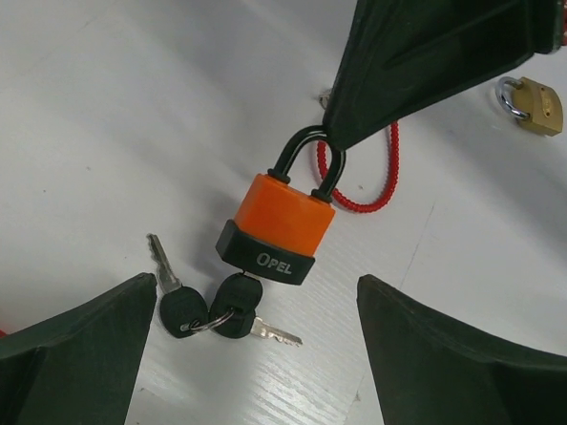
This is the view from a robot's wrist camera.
Q: Measuring how far the thin silver key at column 260, row 329 is from the brass padlock at column 534, row 102, with the tape's end hooked on the brass padlock at column 534, row 102, which way does the tape run across the photo: right or left?
A: left
Q: After exchanging the positions of the brass padlock at column 534, row 102 and the thin silver key at column 260, row 329, would the camera see the thin silver key at column 260, row 329 as the nearer of the two?
A: no
Q: A rangefinder aimed at the orange padlock at column 271, row 241 accidentally measured the brass padlock at column 534, row 102 instead. Is the resulting reading for the orange padlock at column 271, row 241 too high or too low?
A: too high
Q: If the image were flipped top to bottom before planning, on which side, right or left, would the brass padlock at column 534, row 102 appear?
A: right
